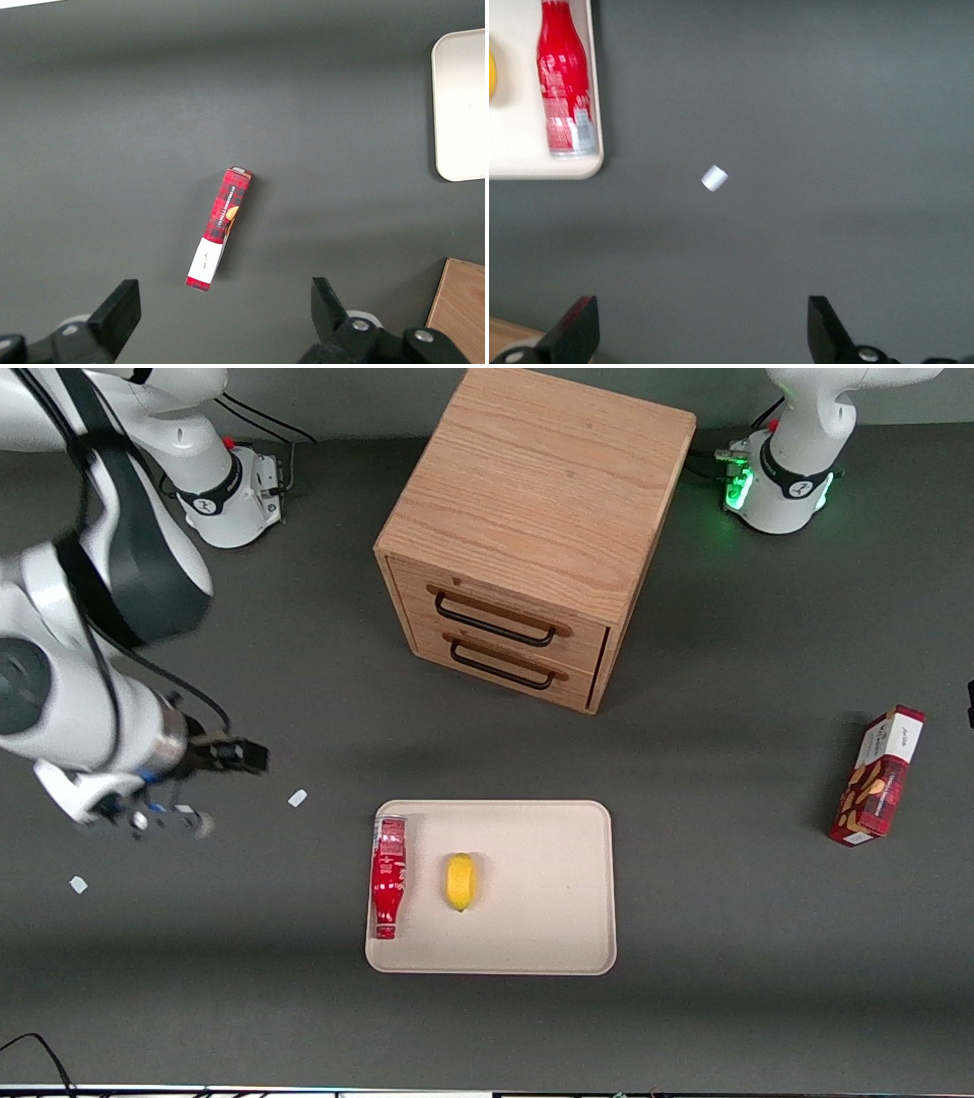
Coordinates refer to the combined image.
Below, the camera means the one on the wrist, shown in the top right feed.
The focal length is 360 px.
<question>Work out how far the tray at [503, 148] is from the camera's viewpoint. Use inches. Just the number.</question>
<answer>17</answer>
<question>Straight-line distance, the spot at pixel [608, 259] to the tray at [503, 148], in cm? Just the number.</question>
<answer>19</answer>
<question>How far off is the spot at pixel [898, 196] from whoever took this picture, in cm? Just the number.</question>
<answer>48</answer>
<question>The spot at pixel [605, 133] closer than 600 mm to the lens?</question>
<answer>Yes.</answer>
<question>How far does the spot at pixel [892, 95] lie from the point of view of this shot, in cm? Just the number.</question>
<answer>44</answer>
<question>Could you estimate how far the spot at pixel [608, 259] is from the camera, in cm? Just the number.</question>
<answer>48</answer>
